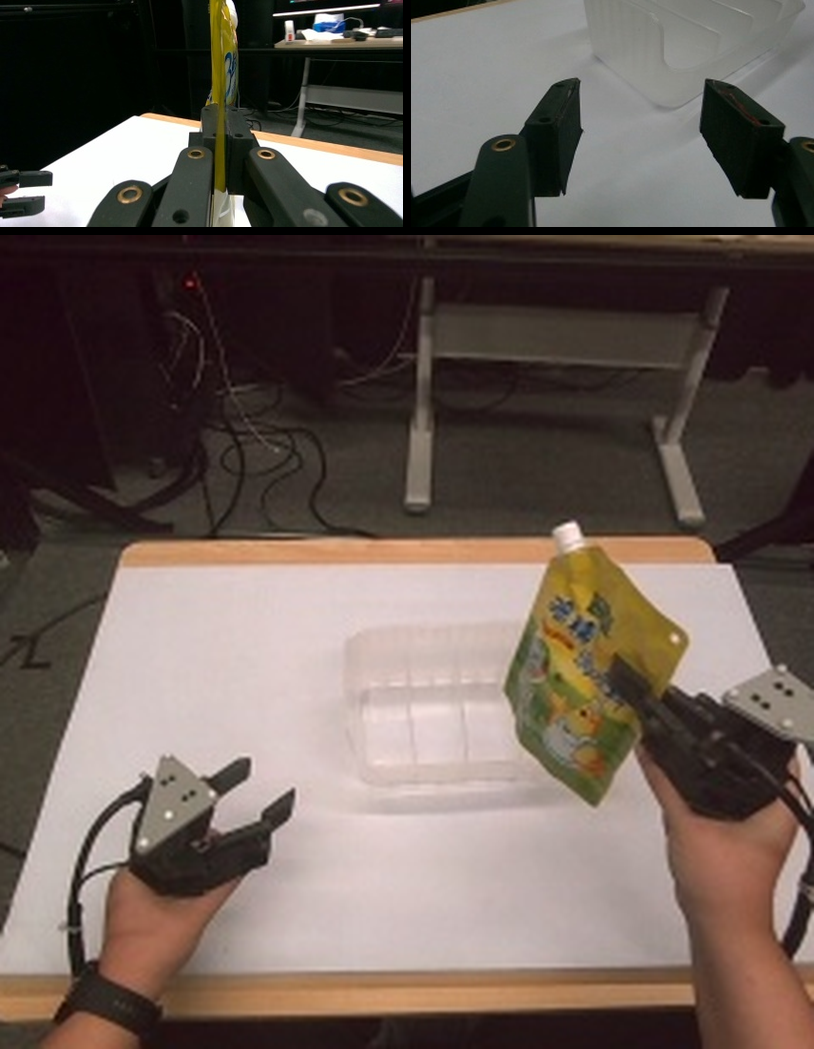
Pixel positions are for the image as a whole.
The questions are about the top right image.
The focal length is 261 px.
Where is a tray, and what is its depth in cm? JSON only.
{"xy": [698, 37], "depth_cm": 25.5}
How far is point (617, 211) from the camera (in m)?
0.170
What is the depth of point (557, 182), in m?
0.074
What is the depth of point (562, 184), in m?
0.076
